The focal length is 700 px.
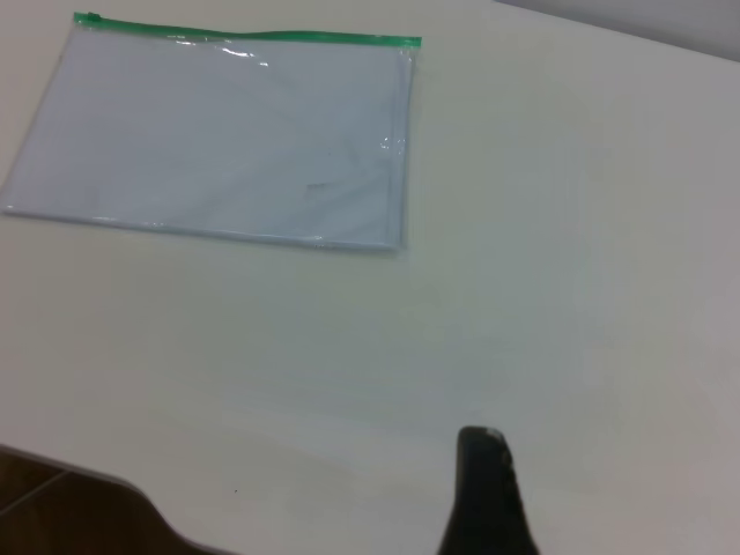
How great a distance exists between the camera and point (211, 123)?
2.017 ft

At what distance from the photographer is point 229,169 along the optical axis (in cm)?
58.9

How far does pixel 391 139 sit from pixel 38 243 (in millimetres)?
300

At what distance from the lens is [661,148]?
645 millimetres

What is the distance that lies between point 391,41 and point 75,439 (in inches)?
18.09

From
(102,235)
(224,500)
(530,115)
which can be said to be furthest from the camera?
(530,115)

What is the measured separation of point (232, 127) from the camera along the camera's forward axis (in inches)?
24.19

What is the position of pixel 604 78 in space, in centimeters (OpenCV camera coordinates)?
(23.4, -20.0, 69.0)

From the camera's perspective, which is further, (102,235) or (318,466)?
(102,235)

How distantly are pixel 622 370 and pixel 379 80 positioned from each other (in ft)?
1.114

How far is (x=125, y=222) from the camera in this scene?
553mm

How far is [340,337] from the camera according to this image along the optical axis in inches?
20.33

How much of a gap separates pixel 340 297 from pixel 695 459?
0.274m

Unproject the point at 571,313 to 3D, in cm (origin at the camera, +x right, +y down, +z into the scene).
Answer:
(16.0, 2.3, 54.4)

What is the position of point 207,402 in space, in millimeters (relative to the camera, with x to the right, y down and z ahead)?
(-107, 82, 482)

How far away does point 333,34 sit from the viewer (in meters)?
0.687

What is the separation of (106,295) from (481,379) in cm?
28.0

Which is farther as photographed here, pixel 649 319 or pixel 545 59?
pixel 545 59

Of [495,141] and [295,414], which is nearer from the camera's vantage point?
[295,414]

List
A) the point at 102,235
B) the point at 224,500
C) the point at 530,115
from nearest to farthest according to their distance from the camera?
the point at 224,500 → the point at 102,235 → the point at 530,115

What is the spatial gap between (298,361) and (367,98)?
0.891ft

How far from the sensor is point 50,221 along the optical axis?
54.8cm

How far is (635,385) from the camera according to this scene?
0.516 metres
